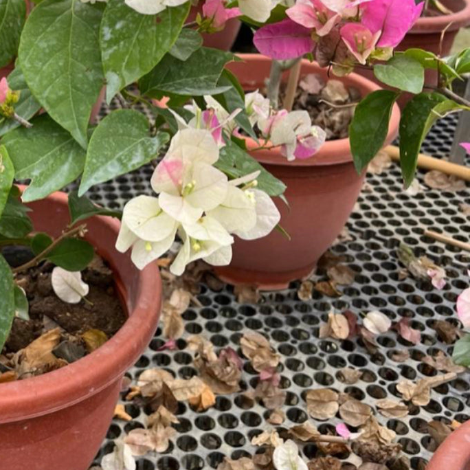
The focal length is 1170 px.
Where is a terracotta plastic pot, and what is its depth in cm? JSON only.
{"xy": [304, 194], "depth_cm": 100.9}
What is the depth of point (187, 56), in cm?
65.8
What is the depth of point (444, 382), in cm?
97.2
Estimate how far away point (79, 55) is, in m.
0.651
